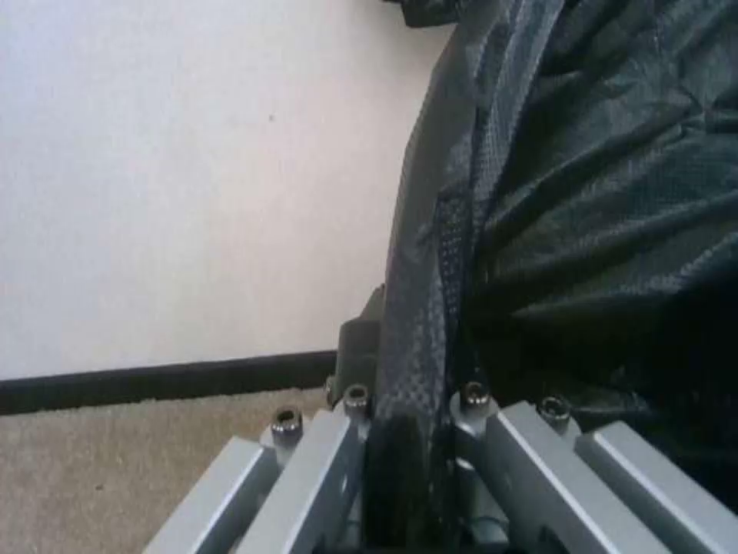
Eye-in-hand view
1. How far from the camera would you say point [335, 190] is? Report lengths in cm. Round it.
45
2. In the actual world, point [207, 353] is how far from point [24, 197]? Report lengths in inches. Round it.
10
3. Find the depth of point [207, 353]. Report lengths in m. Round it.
0.56
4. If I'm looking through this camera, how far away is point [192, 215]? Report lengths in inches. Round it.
18
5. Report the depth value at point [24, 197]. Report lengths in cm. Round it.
41
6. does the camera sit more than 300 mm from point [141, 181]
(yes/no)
Yes.
